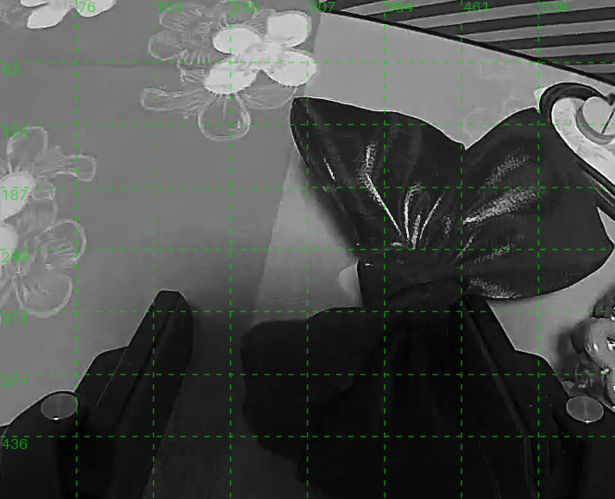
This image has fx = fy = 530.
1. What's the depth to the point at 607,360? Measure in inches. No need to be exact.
4 inches.
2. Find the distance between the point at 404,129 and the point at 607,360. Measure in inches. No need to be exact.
About 3 inches.
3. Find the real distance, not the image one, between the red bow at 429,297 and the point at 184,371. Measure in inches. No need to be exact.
Straight line: 2 inches.
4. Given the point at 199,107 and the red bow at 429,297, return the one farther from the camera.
Probably the point at 199,107.
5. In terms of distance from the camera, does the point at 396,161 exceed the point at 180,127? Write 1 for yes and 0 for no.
0
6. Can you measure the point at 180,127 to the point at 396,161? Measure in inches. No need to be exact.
3 inches or so.
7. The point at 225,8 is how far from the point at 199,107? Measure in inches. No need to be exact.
That's roughly 2 inches.
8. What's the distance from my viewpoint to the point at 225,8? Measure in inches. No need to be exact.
Roughly 7 inches from the viewpoint.
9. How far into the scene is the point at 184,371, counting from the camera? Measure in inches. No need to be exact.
It's roughly 5 inches from the lens.
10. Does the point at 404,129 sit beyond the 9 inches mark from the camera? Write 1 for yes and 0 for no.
0
